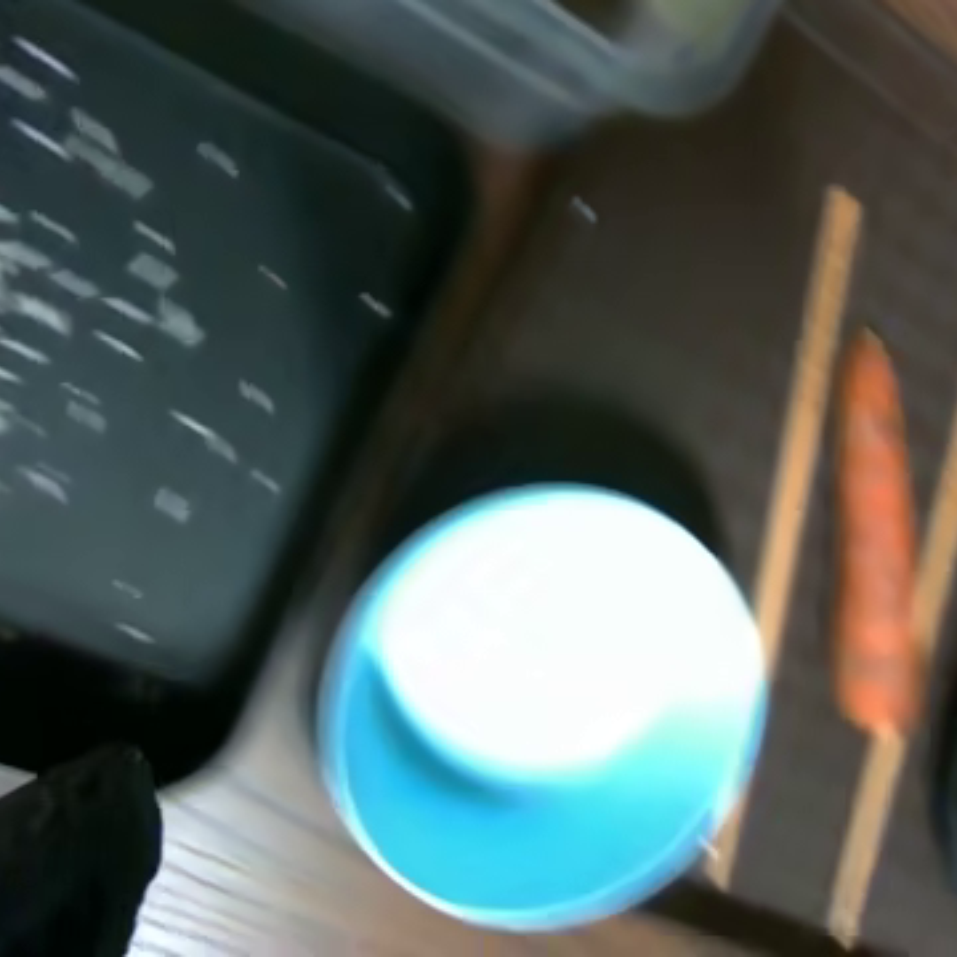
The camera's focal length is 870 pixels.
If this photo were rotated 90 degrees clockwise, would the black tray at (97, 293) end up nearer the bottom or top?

Top.

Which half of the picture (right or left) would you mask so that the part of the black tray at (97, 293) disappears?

Left.

